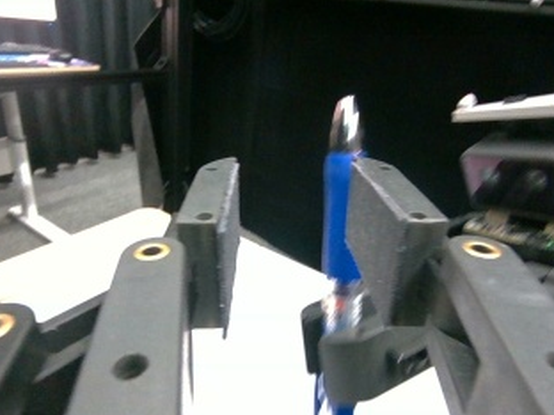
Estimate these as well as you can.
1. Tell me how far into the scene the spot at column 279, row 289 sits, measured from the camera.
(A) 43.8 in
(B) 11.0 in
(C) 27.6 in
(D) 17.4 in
D
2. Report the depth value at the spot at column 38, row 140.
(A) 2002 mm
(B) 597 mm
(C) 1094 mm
A
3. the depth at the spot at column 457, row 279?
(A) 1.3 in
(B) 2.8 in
B
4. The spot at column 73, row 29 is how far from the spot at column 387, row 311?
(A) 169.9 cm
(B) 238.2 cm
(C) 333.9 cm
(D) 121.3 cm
B
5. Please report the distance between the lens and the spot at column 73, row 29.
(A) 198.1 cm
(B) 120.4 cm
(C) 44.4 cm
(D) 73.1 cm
A
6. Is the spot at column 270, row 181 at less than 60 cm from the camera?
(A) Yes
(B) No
B
